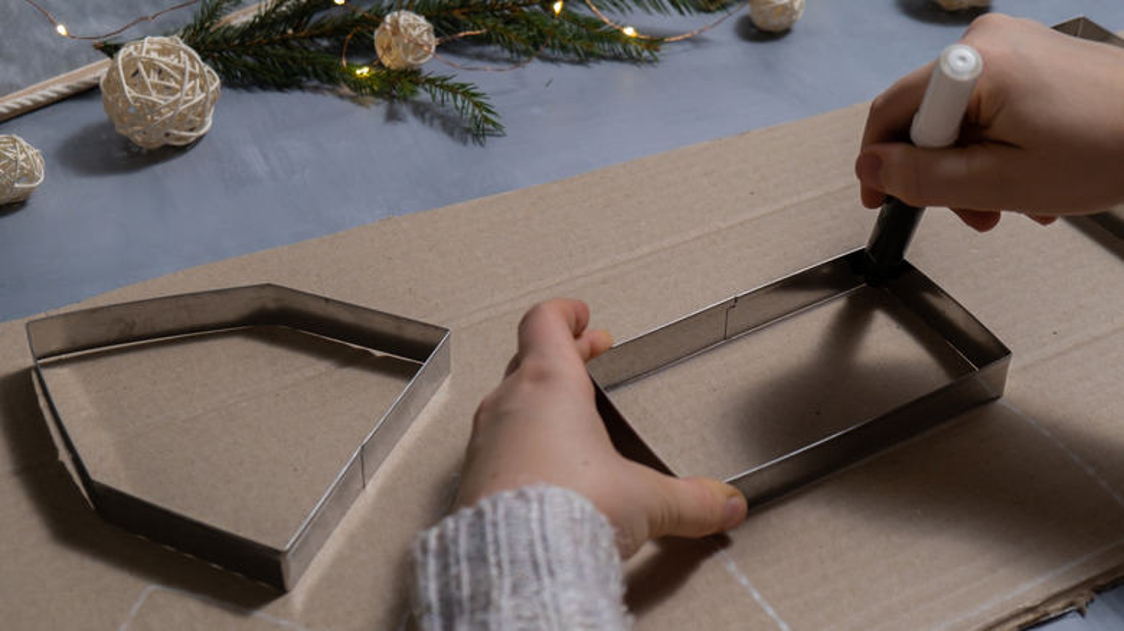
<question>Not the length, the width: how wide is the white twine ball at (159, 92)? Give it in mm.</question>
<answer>60 mm</answer>
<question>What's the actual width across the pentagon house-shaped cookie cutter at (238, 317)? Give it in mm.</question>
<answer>135 mm</answer>
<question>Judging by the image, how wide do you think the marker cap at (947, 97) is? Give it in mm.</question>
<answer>19 mm</answer>
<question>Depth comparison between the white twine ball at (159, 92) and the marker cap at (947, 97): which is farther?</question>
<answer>the white twine ball</answer>
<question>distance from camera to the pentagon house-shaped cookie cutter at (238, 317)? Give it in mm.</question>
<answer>799 mm</answer>
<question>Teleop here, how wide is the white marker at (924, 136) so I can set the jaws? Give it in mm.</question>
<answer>18 mm</answer>
